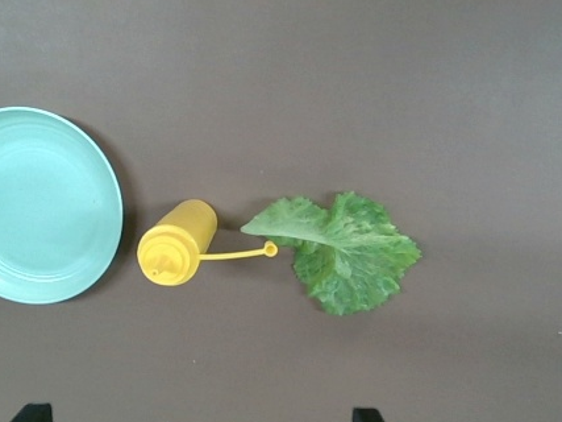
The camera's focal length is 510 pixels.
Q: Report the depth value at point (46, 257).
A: ~0.515m.
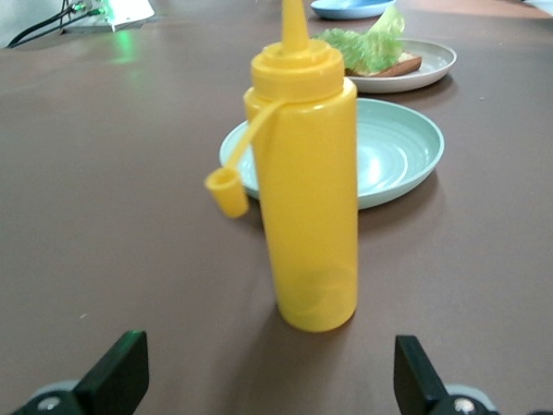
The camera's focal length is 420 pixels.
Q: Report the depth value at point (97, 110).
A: ~0.586m.
